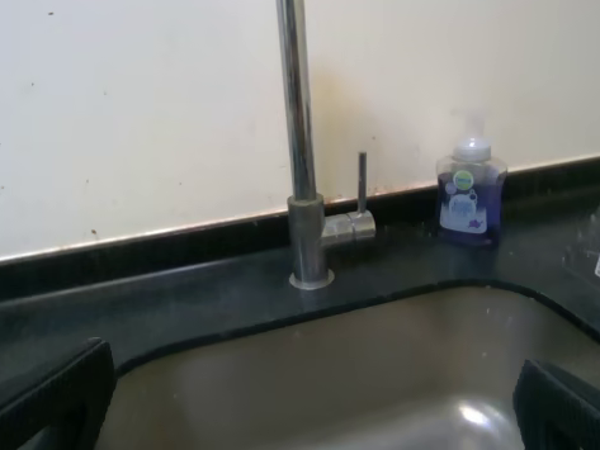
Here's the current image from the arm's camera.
If the soap bottle seen at x=472, y=173 slides right in the image, does the sideways gap between it and the faucet get smaller?
no
Swinging the camera left or right: which one points it more at the soap bottle seen at x=472, y=173?
right
